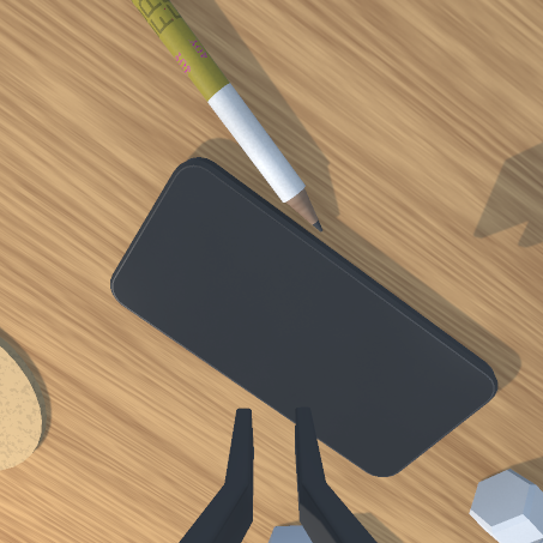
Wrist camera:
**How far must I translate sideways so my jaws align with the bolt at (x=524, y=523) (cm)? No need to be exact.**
right 9 centimetres

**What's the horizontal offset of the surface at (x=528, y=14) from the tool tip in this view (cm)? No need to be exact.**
right 7 centimetres

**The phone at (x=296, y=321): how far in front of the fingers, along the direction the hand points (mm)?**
~49 millimetres

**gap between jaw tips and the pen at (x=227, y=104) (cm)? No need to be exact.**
~10 centimetres

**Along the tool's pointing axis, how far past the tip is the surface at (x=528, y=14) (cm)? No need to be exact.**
~7 centimetres

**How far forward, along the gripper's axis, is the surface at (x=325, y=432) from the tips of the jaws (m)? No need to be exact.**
~0.04 metres

